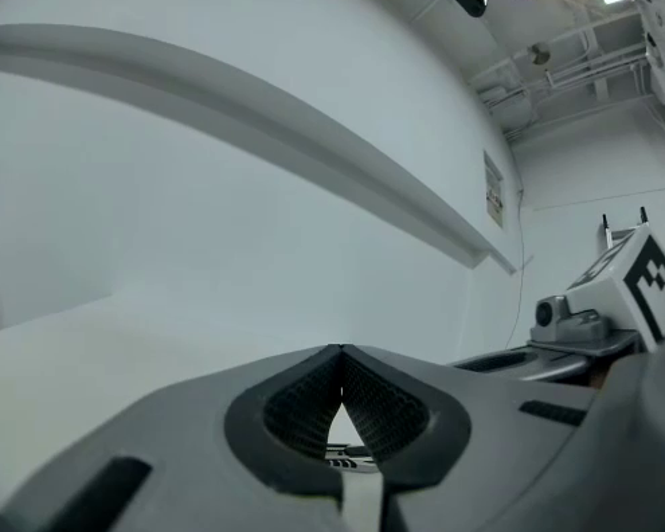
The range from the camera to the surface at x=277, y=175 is 24.9 inches.
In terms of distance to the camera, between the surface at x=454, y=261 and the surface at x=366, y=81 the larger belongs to the surface at x=454, y=261.
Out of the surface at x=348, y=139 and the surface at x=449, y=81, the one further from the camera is the surface at x=449, y=81.
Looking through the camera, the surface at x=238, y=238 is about 22.8 inches away.
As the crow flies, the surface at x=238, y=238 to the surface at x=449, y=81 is 70.5 inches.
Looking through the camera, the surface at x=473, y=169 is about 41.0 inches away.
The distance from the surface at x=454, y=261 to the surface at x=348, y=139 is 38.9 inches.
